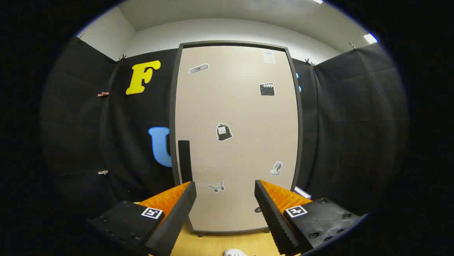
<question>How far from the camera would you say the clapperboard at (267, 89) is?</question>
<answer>33.2 centimeters</answer>
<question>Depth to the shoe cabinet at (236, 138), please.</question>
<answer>33.1 centimeters</answer>
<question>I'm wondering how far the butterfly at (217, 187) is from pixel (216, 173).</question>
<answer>5.3 centimeters</answer>
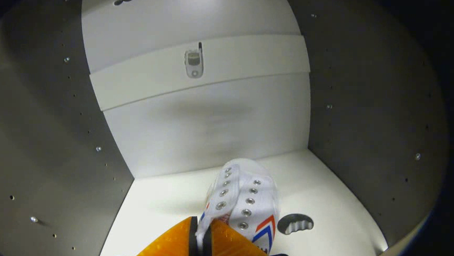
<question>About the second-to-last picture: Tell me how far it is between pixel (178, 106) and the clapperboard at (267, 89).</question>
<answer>25.2 centimeters</answer>
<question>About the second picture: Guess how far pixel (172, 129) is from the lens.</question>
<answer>23.8 centimeters</answer>
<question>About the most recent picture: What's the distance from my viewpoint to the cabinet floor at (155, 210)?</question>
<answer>19.3 centimeters</answer>
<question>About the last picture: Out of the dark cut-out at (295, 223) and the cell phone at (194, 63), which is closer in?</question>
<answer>the dark cut-out</answer>
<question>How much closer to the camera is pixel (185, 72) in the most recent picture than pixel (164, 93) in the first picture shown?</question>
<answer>51.5 centimeters</answer>
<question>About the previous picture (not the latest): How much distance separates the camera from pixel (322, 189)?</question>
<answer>68.8 centimeters</answer>
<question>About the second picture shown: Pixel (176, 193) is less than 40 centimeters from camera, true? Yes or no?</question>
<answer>yes</answer>
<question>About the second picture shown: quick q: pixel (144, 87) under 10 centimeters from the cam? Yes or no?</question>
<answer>no</answer>
